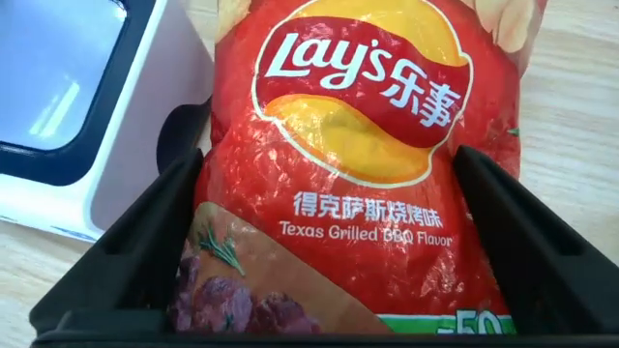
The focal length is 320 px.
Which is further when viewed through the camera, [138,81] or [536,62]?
[536,62]

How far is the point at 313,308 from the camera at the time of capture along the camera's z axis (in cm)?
8.8

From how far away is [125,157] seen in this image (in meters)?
0.116

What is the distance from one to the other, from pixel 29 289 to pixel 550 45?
1.025ft

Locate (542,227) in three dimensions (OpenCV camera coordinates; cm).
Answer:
(6.2, 1.4, 8.4)

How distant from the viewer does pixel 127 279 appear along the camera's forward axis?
70mm

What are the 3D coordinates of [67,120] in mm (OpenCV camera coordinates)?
(-88, -21, 117)

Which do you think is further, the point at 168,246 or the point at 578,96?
the point at 578,96

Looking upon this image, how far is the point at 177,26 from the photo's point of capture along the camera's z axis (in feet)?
0.420

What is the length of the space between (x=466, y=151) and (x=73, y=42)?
6.08 inches

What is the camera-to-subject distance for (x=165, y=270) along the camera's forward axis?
0.281 ft

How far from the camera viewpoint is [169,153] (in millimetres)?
141

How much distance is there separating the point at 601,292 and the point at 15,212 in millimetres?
179

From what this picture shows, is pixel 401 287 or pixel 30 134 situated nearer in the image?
pixel 401 287

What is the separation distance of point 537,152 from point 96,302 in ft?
0.643

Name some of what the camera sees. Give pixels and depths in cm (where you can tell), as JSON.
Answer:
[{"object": "scanner", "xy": [67, 106], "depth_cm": 11.9}, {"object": "chips bag", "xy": [349, 145]}]

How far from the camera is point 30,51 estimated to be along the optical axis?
127 mm

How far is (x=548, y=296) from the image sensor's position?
0.245ft
